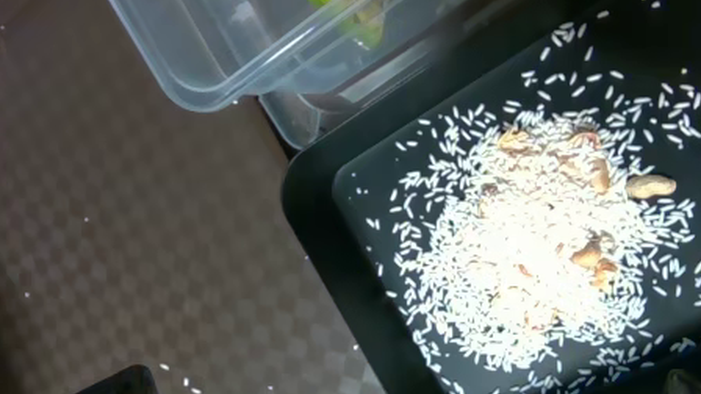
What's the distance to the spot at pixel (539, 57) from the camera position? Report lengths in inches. 9.4 inches.
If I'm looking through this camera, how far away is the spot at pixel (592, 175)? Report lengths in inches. 9.1 inches.
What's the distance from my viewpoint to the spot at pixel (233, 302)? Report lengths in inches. 12.4 inches.
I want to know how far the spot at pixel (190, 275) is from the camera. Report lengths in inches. 12.8 inches.
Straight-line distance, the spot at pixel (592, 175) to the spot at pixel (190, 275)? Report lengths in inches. 9.5 inches.
